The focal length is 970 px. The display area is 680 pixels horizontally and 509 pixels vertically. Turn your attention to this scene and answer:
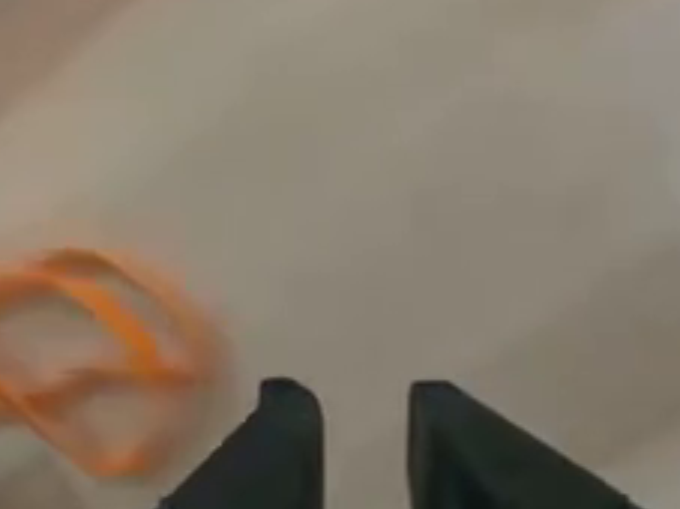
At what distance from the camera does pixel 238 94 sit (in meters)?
0.215

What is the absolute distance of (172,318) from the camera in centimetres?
22.0

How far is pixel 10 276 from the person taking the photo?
222 millimetres

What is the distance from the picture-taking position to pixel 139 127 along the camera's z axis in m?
0.218

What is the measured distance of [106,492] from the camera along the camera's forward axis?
22.5 centimetres

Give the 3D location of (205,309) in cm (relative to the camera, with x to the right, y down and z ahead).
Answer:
(-3.1, 1.3, 22.0)

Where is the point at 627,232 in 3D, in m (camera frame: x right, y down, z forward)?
(0.060, -0.005, 0.208)

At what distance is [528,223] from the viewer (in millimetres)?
210

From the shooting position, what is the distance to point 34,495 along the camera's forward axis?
227 mm

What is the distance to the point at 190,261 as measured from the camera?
219 millimetres

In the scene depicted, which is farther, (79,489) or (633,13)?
(79,489)

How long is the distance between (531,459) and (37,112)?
0.553ft

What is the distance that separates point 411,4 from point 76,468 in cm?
13.1

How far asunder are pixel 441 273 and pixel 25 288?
96 mm

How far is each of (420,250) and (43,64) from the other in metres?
0.096

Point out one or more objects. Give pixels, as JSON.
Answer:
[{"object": "orange band", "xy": [46, 351]}]
